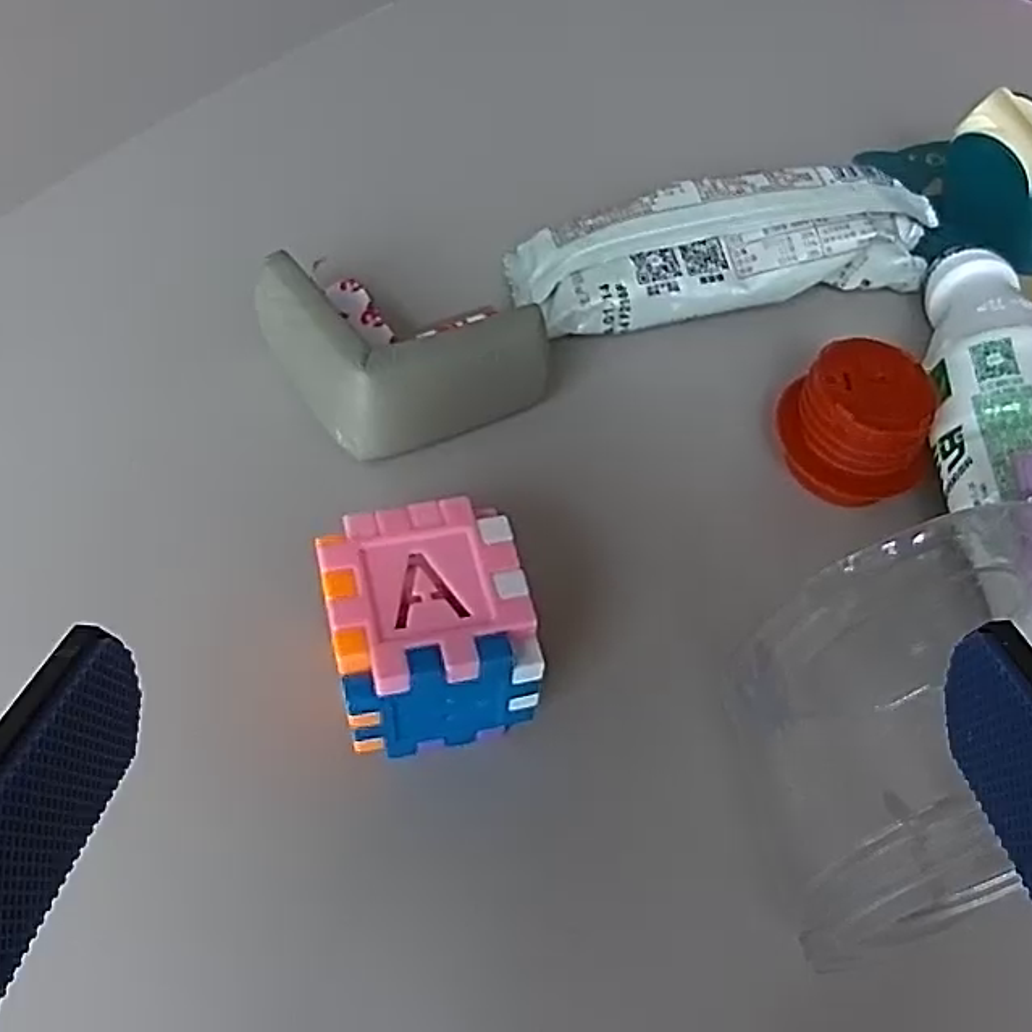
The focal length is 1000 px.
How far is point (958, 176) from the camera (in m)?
0.324
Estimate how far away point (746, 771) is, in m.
0.208
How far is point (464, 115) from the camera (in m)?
0.376
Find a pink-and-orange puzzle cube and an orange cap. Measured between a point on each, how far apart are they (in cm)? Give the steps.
Pink-and-orange puzzle cube: pixel (430, 604), depth ≈ 18.8 cm
Orange cap: pixel (851, 428), depth ≈ 24.2 cm
Difference in the image plane ≈ 10.3 cm
Depth difference = 24.2 - 18.8 = 5.4 cm
Total distance = √(difference in the image plane² + depth difference²) = √(10.3² + 5.4²) = 11.6 cm
